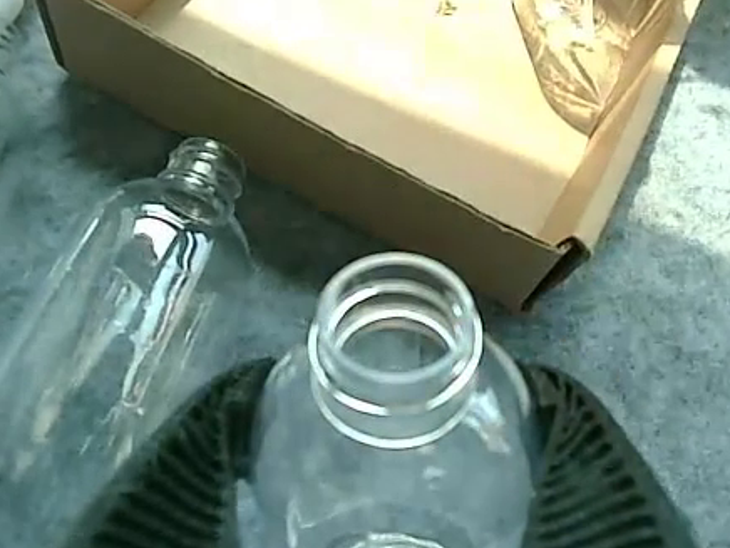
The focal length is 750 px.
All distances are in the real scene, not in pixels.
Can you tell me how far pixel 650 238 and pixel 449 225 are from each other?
0.251 ft

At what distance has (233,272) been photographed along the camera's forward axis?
7.92 inches

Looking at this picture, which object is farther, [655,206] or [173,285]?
[655,206]

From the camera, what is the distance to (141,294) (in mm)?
196

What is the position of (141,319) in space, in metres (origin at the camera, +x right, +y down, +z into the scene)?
(-0.055, 0.011, 0.193)

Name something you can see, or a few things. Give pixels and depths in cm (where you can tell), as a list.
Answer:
- cardboard box (282,113): 17.9 cm
- clear uncapped bottle (399,389)

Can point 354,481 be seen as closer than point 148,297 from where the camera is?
Yes

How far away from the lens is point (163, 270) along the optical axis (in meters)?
0.198

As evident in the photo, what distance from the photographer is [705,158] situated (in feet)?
0.785

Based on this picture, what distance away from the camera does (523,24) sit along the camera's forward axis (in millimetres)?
251

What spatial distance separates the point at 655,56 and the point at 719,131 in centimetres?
6.0

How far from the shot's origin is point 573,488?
0.313 feet

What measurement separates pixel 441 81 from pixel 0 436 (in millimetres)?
156

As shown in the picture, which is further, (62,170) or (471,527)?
(62,170)

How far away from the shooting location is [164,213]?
17.9 centimetres

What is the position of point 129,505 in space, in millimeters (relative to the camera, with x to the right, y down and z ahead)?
(-27, 27, 91)

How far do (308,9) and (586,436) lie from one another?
183 millimetres

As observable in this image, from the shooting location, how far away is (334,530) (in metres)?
0.112
